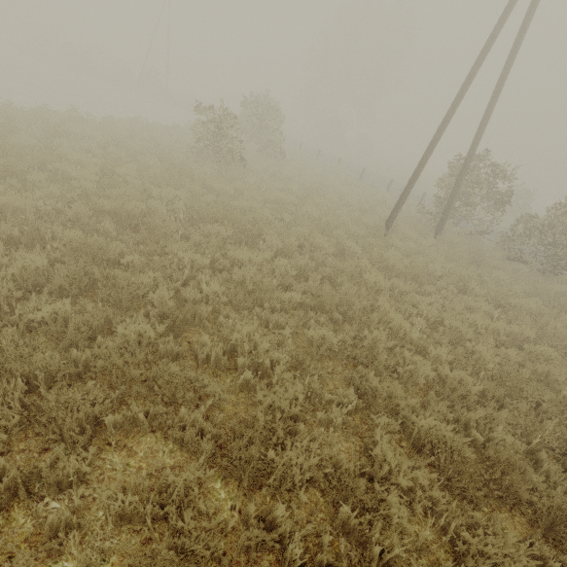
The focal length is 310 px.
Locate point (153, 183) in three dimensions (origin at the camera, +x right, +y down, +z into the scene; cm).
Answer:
(-391, -300, 928)

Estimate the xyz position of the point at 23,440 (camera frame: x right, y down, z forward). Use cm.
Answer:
(-252, 152, 293)

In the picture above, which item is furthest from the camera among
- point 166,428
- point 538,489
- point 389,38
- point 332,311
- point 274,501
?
point 389,38

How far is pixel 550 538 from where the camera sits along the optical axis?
11.4 ft

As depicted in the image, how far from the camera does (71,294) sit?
451 centimetres

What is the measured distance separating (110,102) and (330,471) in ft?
107

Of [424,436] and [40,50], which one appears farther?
[40,50]

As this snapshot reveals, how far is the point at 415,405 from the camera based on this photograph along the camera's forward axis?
4.10m

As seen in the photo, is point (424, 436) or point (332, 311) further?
point (332, 311)

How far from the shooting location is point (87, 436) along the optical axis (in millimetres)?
2897

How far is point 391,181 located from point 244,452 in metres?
20.7

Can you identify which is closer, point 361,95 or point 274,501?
point 274,501

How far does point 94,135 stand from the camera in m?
11.8

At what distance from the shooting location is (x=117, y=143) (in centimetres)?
1148

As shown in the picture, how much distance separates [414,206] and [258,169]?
29.5 feet

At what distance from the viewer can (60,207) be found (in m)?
6.40

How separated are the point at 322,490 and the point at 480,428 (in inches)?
106

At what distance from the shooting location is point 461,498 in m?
3.72

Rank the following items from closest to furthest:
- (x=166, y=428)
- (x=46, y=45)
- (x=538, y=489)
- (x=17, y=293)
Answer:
(x=166, y=428) → (x=538, y=489) → (x=17, y=293) → (x=46, y=45)
